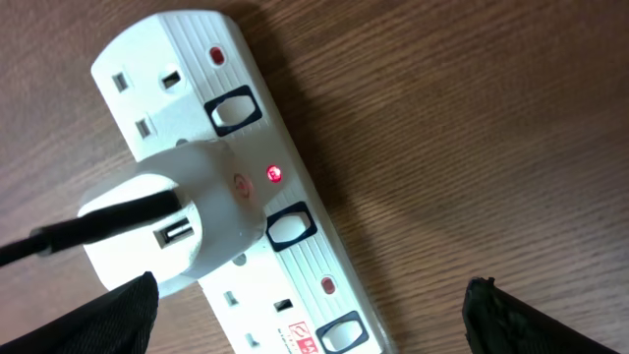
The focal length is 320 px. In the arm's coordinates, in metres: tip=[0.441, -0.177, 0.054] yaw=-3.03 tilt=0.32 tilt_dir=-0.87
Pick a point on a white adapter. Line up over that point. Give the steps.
White adapter: pixel (187, 226)
Where the gripper would land: (330, 241)
Offset right in the image ~ -0.043 m
Offset up in the image ~ 0.016 m
Image right, in the arm's axes = (cos(yaw), sin(yaw)) = (cos(-3.03), sin(-3.03)) = (-0.994, -0.111)
Image up, in the arm's axes = (-sin(yaw), cos(yaw)) = (0.111, -0.994)
Move = offset right * image right + offset up * image up = -0.043 * (-0.994, -0.111) + 0.016 * (0.111, -0.994) = (0.045, -0.011) m
Goal = tip + move = (0.441, -0.177) + (0.045, -0.011) = (0.486, -0.188) m
Distance to move = sqrt(0.045**2 + (-0.011)**2) = 0.046 m
Lined up already (within 0.02 m)? 0.046 >= 0.02, so no
